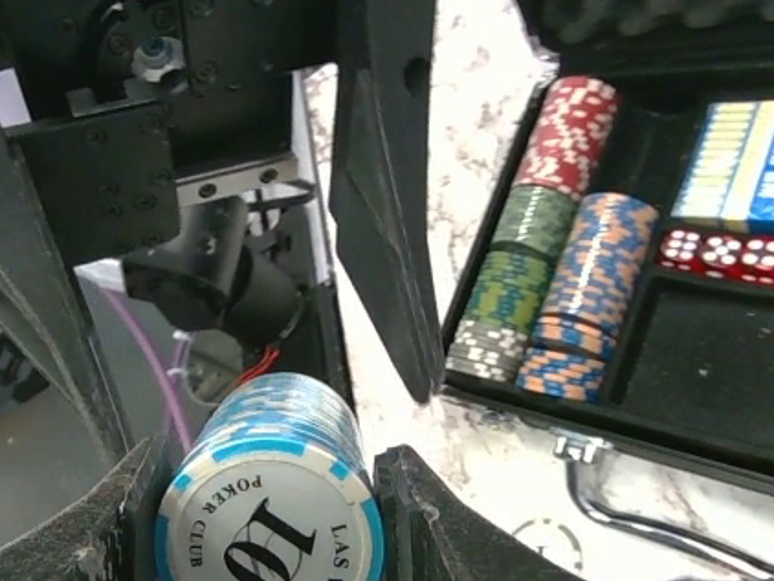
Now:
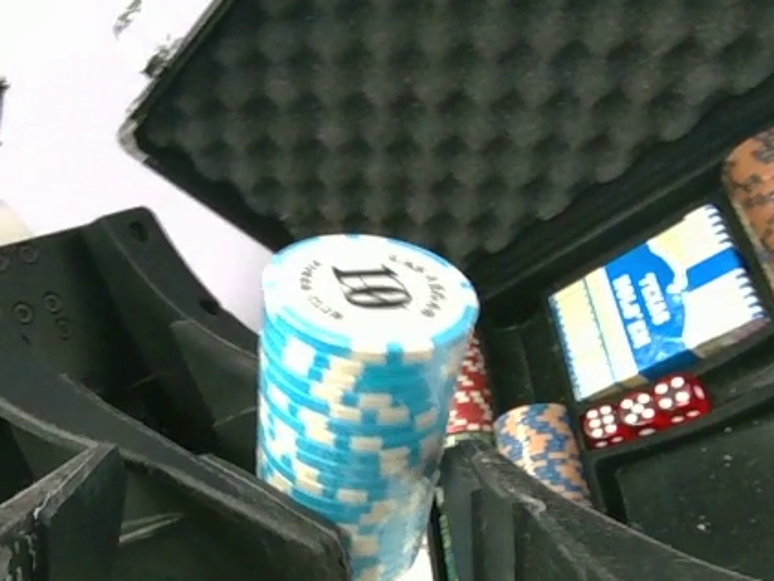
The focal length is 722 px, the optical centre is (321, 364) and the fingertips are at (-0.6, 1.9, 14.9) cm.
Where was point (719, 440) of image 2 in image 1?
[769, 314]
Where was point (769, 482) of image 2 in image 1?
out of view
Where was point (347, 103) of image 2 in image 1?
out of view
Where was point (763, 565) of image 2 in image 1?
[726, 424]
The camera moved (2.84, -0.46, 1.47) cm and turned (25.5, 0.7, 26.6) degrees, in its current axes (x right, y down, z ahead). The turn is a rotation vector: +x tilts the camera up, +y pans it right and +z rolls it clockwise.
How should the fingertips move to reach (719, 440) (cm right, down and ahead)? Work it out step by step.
Match in image 1: (769, 314)
Lens distortion: small
Corrected for the turn = (769, 314) rotated by (-25.5, -0.7, -26.6) degrees = (764, 433)
Disparity in x = 764 - 719 = 45 px
Pixels from centre = 764 - 321 = 443 px
Depth = (focal length * move right - pixels from centre * move ahead) / disparity = (722 * 2.84 - 443 * 1.47) / 45 = (2050.48 - 651.21) / 45 = 1399.27 / 45 = 31.1 cm
Right of the camera: about 17.4 cm
Down from the camera: about 3.3 cm
From the fingertips = (right, down, depth) - fingertips = (17.4, 3.3, 31.1) - (-0.6, 1.9, 14.9) = (18.0, 1.4, 16.2) cm
Between the fingers? no
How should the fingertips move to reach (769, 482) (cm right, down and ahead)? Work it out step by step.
Match in image 1: out of view, so can't triangulate
Estimated depth: about 29.8 cm
Right of the camera: about 18.8 cm
Down from the camera: about 5.0 cm
From the fingertips = (right, down, depth) - fingertips = (18.8, 5.0, 29.8) - (-0.6, 1.9, 14.9) = (19.4, 3.1, 14.9) cm
Between the fingers? no
